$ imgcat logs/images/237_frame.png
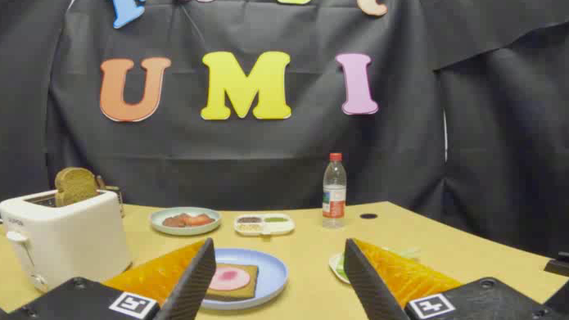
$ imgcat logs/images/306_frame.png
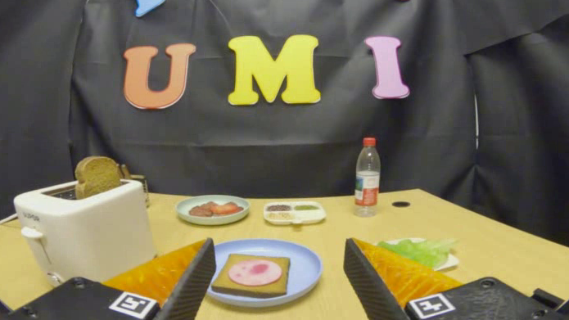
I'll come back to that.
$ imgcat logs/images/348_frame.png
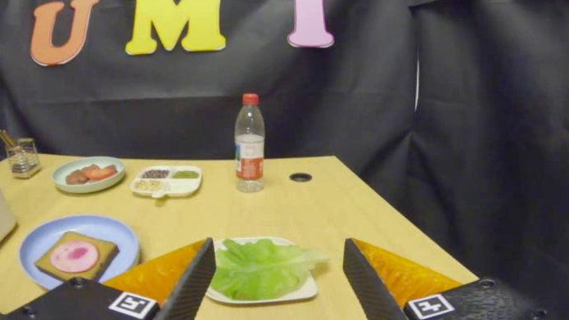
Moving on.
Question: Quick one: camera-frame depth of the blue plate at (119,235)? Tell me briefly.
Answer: Somewhere near 33.5 cm.

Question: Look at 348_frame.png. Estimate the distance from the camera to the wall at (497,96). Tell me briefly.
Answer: About 56.8 cm.

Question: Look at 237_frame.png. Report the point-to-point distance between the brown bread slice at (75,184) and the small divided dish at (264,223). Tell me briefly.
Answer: 51.9 cm or so.

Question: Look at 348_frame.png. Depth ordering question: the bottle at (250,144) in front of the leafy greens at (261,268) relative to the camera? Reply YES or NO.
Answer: NO

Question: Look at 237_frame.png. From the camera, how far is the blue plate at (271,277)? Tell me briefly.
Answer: Roughly 40.1 cm from the viewpoint.

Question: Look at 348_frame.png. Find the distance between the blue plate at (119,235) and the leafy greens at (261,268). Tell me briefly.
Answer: It comes to 22.5 cm.

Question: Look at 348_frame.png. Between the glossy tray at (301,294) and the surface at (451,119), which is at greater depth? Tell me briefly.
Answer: the surface at (451,119)

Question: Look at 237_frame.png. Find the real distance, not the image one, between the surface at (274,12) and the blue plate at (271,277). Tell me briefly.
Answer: They're about 114.0 cm apart.

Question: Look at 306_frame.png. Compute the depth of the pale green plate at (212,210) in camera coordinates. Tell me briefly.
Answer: 67.8 cm, roughly.

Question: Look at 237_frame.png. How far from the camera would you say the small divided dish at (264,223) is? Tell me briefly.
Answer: 72.6 cm.

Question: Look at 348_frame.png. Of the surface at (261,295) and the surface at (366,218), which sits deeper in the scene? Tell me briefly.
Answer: The surface at (366,218), it's more distant.

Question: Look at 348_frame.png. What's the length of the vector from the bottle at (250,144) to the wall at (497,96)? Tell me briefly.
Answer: Roughly 72.2 cm in a straight line.

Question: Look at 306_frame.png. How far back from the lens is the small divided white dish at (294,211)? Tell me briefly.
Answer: Roughly 70.7 cm.

